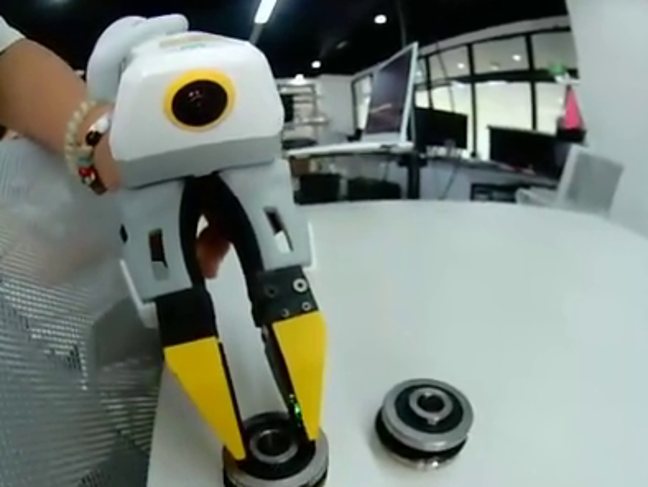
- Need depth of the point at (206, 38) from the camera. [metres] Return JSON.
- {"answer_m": 0.124}
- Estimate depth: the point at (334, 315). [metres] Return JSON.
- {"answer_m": 0.251}
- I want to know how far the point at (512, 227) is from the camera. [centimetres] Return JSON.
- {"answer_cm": 54.0}
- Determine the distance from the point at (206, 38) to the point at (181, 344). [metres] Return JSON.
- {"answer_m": 0.126}
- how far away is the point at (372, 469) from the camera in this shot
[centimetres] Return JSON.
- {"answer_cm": 12.2}
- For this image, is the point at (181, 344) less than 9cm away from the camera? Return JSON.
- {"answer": false}
